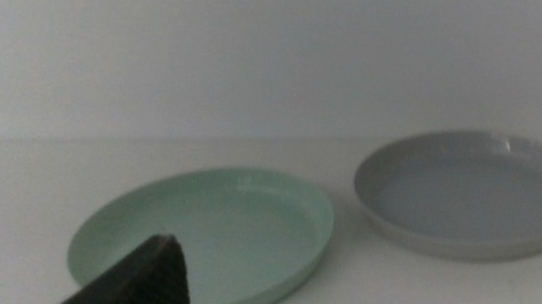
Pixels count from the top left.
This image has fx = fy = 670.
Question: What is the projected distance from the fingertips to the grey bowl at x=474, y=195 along the approach direction? Use cm.
Answer: 39.1cm

Question: Estimate the distance between the fingertips and the mint green bowl at x=247, y=217. Use cm.
Answer: 41.6cm

Question: Horizontal alignment with the grey bowl at x=474, y=195 requires moving which way, left or right?
Answer: Right

